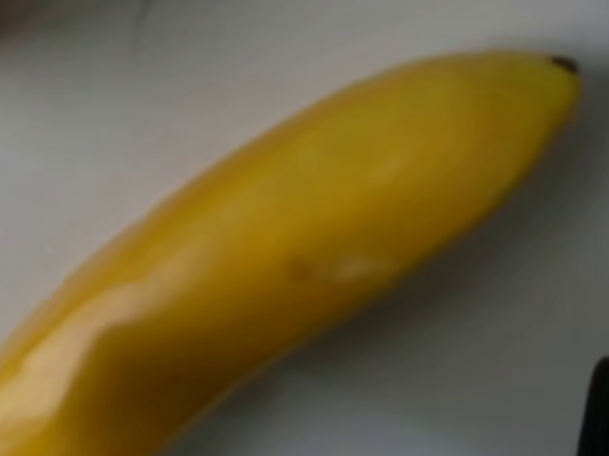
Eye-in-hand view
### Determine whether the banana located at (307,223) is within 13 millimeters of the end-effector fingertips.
no

